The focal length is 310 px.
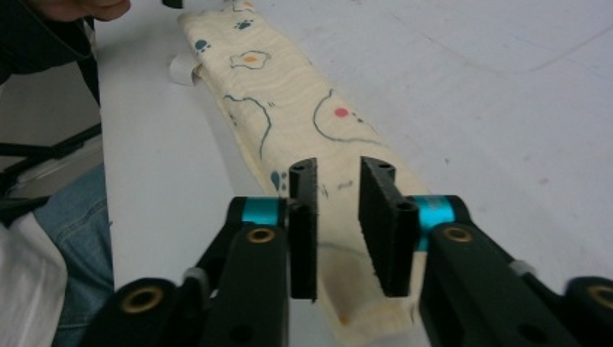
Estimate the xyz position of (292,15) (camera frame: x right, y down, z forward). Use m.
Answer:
(-0.012, -0.152, 0.298)

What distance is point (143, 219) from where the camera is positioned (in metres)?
0.21

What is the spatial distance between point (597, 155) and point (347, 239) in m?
0.13

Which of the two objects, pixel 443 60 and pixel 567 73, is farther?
pixel 443 60

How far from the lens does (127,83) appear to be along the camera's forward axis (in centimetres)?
31.3

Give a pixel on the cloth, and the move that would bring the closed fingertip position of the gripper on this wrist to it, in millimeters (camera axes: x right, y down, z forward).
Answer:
[289, 93], offset (-20, -63, 101)

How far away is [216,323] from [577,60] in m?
0.24

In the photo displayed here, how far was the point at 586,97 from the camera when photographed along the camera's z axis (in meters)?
0.17

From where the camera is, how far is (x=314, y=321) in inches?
5.60

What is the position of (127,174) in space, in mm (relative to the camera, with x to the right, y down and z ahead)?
(-134, 0, 236)

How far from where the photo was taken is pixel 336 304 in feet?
0.36

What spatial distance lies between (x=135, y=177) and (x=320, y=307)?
0.17 m

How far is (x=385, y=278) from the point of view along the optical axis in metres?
0.08

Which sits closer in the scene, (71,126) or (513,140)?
(513,140)

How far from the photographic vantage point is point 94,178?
1.173 ft

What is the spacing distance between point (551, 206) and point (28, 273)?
385 mm

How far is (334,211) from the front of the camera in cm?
14.5
